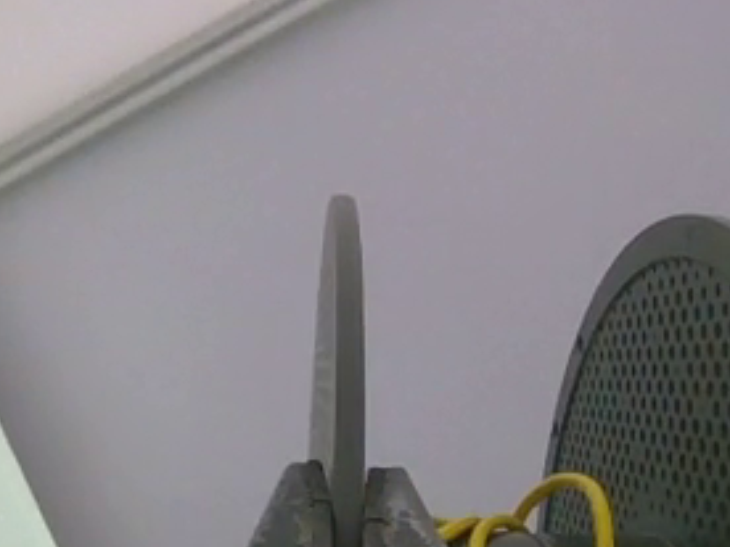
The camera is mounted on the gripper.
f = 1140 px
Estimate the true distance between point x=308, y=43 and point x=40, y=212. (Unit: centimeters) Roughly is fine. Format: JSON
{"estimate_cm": 27}
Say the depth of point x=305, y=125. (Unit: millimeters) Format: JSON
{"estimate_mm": 971}
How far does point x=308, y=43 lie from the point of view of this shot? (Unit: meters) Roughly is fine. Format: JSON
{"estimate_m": 0.98}
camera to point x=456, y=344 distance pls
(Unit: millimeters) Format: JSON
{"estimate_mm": 918}
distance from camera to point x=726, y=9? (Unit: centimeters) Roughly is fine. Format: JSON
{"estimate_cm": 94}
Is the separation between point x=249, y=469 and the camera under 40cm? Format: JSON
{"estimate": false}
